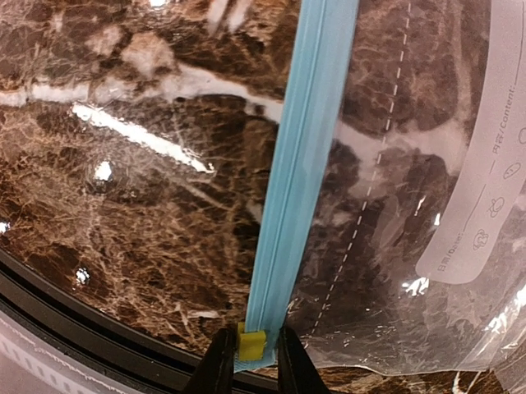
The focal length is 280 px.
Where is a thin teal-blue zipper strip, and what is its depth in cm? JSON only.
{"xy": [327, 20], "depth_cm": 5.4}
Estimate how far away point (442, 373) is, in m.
0.106
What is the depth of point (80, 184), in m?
0.075
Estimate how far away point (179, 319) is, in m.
0.094
